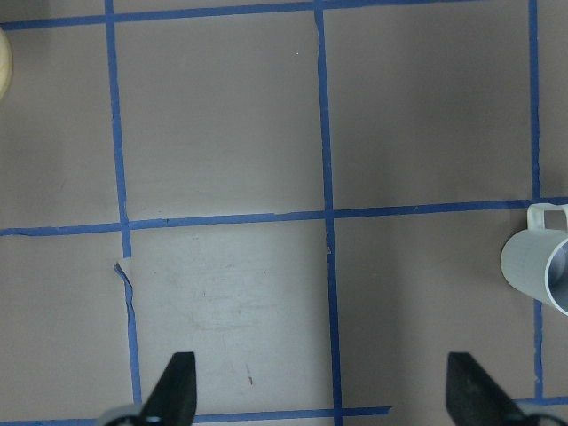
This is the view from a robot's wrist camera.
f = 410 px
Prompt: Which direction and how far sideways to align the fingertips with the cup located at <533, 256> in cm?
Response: Right 23.3cm.

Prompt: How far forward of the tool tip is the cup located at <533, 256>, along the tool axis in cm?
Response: About 25.3cm.

